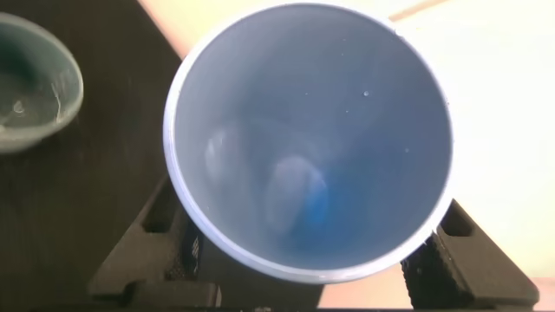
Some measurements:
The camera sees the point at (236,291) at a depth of 15.5 inches.
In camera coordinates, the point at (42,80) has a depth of 8.8 inches.
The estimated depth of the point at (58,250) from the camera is 9.9 inches.
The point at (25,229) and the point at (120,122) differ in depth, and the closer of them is the point at (25,229).
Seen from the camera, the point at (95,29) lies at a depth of 11.4 inches.
